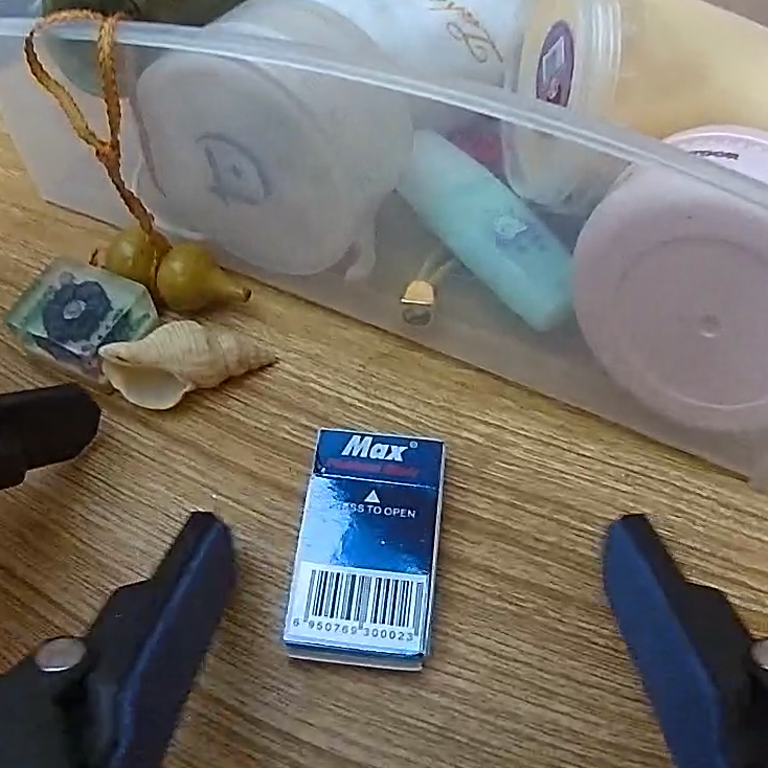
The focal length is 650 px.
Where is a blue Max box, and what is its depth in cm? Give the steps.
Pixel: (363, 577)
Edges: (298, 542), (435, 556)
Size in the image = √((435 - 298)² + (556 - 542)²) = 138 px
True size ≈ 2.7 cm
Depth = focal length × true size / size in the image = 650 × 2.7 / 138 = 12.7 cm
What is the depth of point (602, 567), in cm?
12.5
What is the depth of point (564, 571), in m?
0.126
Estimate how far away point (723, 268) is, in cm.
9.4
